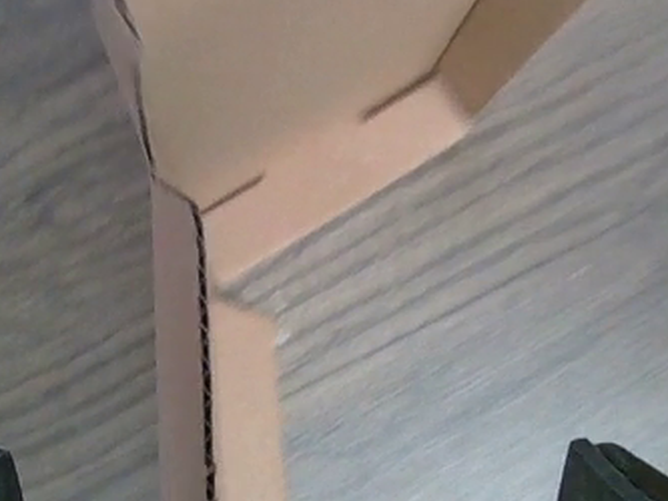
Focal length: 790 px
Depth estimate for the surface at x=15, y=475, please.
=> 92 millimeters.
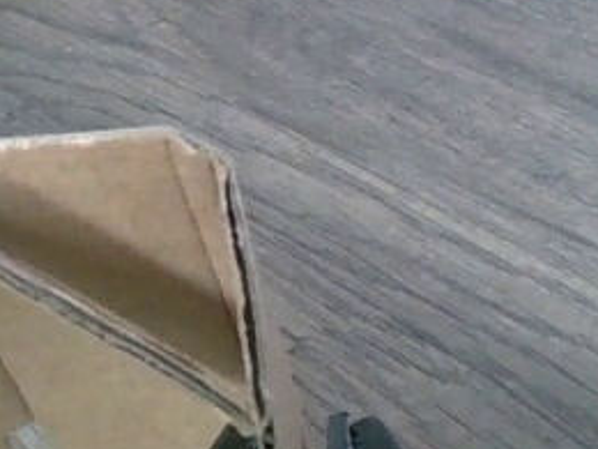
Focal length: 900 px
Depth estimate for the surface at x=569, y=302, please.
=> 227 millimeters.
